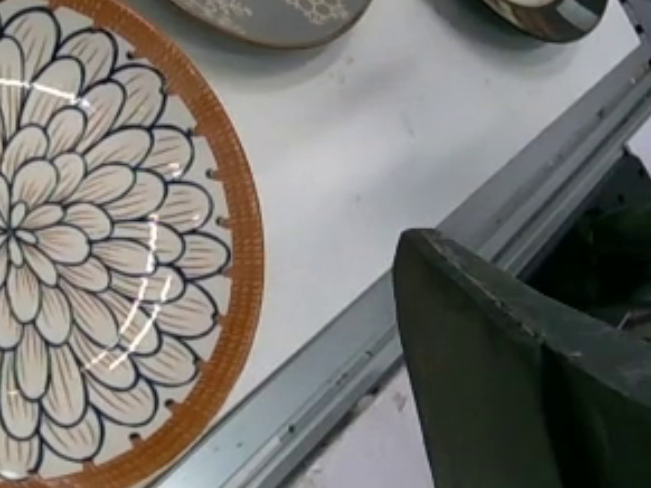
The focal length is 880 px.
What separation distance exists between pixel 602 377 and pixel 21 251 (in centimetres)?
28.9

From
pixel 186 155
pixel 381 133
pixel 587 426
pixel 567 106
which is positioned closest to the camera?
pixel 587 426

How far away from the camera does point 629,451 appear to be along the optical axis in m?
0.078

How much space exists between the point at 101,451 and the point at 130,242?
88mm

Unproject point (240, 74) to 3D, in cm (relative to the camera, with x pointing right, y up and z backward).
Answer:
(-4.3, 8.6, -44.0)

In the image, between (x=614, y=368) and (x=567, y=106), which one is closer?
(x=614, y=368)

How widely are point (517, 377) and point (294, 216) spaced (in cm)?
34.6

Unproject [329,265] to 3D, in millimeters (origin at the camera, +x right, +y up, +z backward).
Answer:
(1, -10, -452)

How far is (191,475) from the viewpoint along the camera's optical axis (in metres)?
0.374

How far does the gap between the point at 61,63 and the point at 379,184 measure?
7.86 inches

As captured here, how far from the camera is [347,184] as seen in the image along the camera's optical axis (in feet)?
1.555

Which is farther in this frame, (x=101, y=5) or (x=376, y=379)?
(x=376, y=379)

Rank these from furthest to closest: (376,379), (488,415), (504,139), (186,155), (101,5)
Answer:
(504,139), (376,379), (186,155), (101,5), (488,415)

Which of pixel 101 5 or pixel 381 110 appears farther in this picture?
pixel 381 110

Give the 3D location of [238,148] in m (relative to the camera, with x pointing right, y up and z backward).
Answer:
(-0.039, 0.042, -0.383)

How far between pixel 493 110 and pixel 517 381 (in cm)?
49.5

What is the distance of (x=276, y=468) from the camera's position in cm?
40.6

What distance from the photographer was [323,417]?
1.412 feet

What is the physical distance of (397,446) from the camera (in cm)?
45.2

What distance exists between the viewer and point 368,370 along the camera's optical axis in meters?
0.457

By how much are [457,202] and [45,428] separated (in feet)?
0.967

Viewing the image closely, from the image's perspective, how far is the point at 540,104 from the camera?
0.617 metres

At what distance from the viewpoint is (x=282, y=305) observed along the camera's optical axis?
1.400ft
